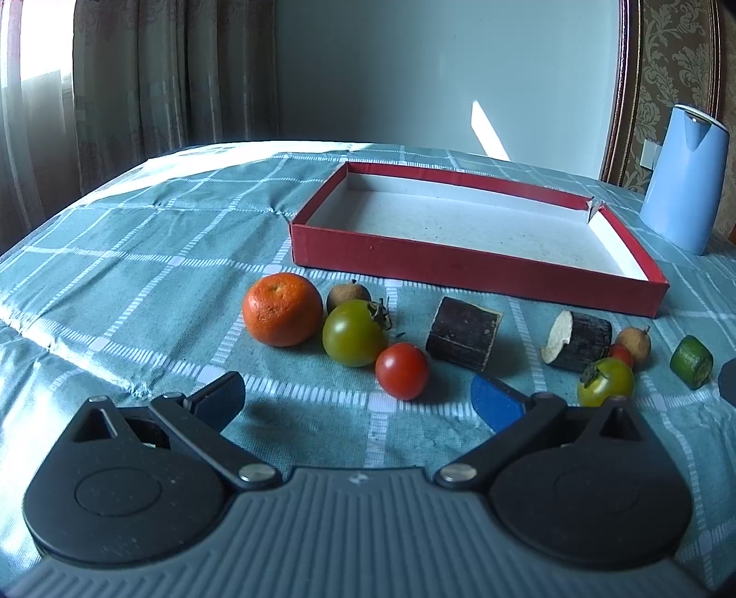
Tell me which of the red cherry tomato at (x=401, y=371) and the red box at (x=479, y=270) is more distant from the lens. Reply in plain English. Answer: The red box, by depth.
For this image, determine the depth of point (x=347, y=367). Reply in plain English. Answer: Looks like 17.6 cm.
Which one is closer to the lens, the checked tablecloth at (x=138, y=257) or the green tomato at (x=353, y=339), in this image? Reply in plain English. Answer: Looks like the green tomato.
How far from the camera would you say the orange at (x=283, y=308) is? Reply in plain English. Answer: 17.3 cm.
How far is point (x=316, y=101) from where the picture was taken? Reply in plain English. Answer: 114.4 cm or so.
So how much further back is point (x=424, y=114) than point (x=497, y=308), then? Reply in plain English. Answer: About 81.7 cm.
